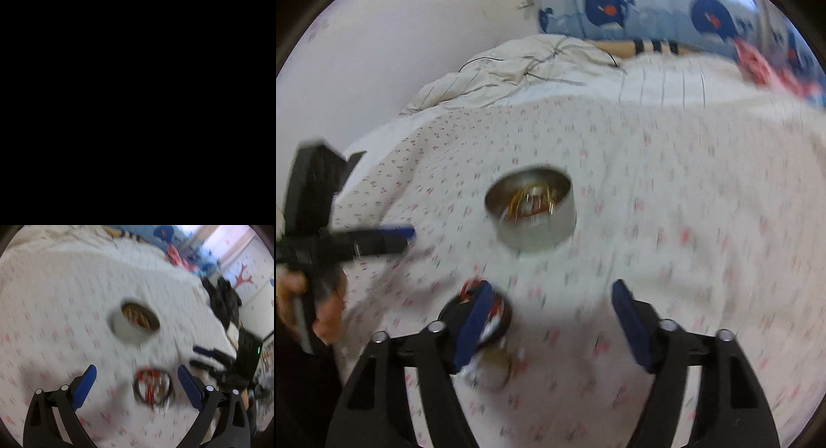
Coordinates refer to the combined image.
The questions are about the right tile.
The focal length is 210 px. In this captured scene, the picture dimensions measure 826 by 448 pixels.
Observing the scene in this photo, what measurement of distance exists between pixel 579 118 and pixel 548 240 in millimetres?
292

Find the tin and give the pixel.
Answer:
(532,210)

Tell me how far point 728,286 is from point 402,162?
0.599 metres

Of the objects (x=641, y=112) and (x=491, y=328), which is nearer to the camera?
(x=491, y=328)

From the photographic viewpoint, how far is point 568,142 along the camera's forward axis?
335 millimetres

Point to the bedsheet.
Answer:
[671, 214]

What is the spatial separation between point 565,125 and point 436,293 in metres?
0.352

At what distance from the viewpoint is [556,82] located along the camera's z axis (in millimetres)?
560

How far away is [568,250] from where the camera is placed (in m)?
0.209

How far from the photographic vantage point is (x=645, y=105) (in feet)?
1.252

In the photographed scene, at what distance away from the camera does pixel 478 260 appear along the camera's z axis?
8.81 inches

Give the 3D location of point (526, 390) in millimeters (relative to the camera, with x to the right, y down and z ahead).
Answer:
(-21, 126, 133)

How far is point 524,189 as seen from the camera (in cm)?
25.1

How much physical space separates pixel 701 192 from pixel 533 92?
0.598 meters

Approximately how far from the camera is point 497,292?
0.192 m

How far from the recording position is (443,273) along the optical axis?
22.6 centimetres

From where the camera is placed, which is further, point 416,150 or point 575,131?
point 416,150

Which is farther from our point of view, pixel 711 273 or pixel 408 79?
pixel 408 79

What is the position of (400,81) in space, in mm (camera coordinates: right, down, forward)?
(-598, -590, 509)
